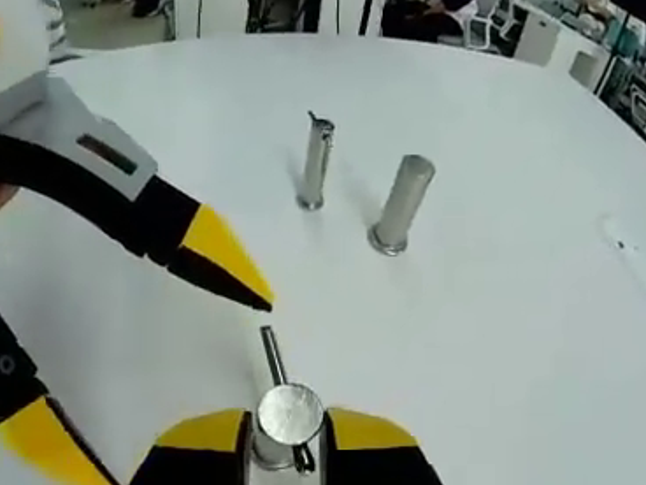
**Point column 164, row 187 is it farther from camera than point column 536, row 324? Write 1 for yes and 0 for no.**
0

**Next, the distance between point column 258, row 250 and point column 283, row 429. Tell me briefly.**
Estimated: 13.5 cm.

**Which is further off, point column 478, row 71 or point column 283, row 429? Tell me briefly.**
Probably point column 478, row 71.

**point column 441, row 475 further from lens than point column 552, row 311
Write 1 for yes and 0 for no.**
0

